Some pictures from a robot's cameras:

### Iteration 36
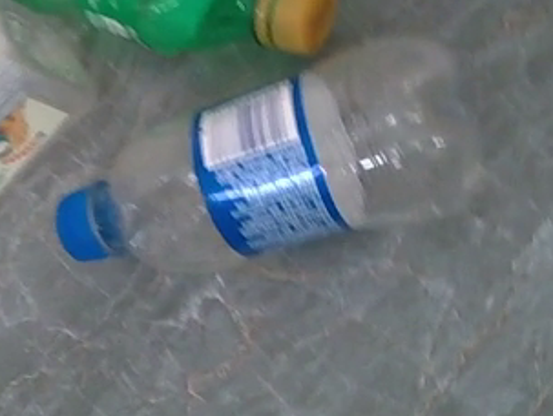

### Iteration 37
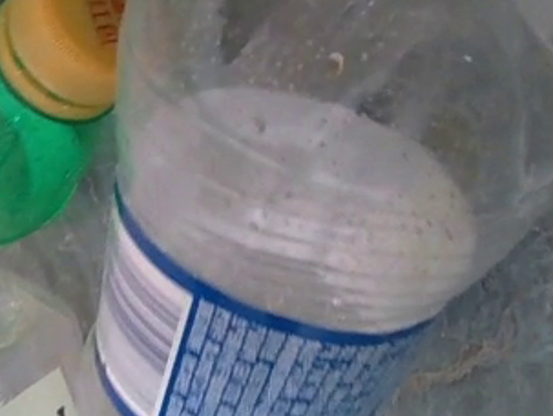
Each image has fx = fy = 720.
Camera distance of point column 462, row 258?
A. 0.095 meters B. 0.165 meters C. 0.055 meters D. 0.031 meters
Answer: A.
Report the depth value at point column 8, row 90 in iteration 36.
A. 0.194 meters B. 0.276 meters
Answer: B.
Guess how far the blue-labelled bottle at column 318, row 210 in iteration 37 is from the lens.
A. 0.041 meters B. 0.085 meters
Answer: B.
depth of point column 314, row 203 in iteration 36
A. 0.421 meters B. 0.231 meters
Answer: B.
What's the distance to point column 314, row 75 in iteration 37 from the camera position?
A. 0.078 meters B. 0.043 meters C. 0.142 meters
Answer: A.
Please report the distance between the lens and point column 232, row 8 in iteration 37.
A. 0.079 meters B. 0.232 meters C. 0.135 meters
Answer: A.
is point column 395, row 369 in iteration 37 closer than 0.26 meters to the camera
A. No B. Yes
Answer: B.
